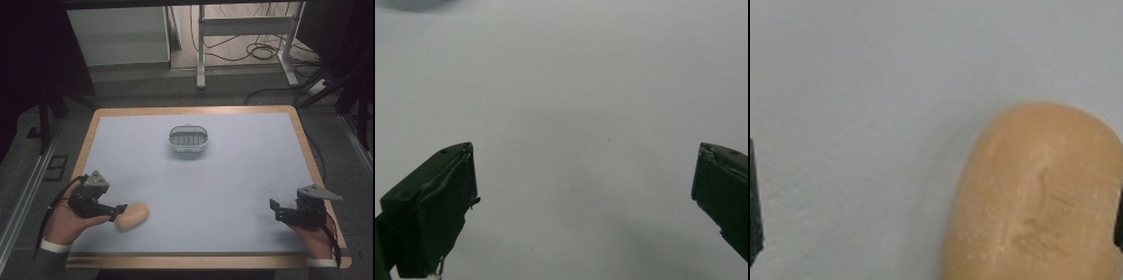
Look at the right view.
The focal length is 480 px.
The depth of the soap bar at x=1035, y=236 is 6.0 inches.
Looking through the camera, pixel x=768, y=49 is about 8.0 inches away.
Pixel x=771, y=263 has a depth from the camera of 6.7 inches.
